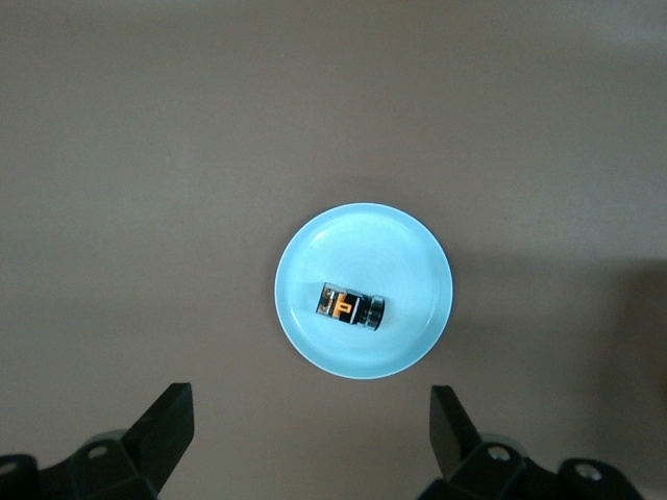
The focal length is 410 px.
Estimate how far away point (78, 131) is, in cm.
43.4
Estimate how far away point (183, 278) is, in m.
0.443
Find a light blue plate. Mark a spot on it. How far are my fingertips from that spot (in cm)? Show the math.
Where the fingertips would meet: pixel (311, 407), depth ≈ 16.4 cm
Light blue plate: pixel (369, 249), depth ≈ 43.3 cm
Ahead = object depth − fingertip depth = 43.3 − 16.4 = 26.9 cm
Right of the fingertips ≈ 4.5 cm
Down from the fingertips ≈ -6.8 cm
Total distance = √(ahead² + right² + down²) = √(26.9² + 4.5² + (-6.8)²) = 28.1 cm
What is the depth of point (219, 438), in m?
0.454
